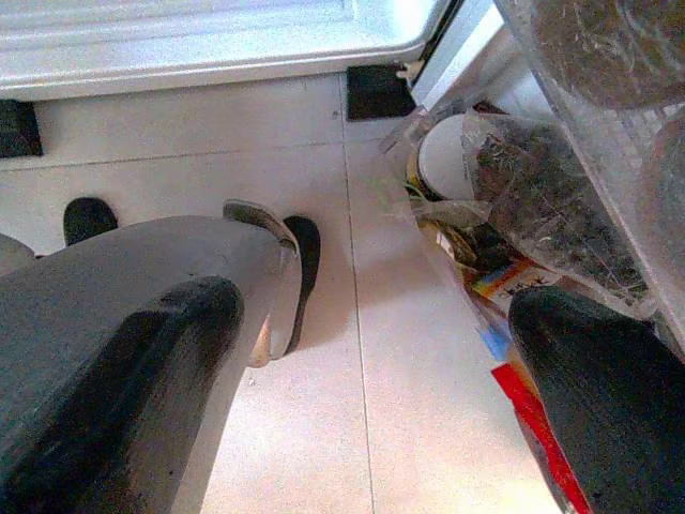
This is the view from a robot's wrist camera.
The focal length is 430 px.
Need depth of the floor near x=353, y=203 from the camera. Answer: ~24.7 inches
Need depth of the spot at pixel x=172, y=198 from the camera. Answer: ~23.8 inches
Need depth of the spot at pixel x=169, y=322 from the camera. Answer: ~2.9 inches
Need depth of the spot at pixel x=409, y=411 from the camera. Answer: ~25.8 inches
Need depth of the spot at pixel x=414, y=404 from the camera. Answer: ~25.7 inches
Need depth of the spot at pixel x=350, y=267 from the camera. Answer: ~25.4 inches
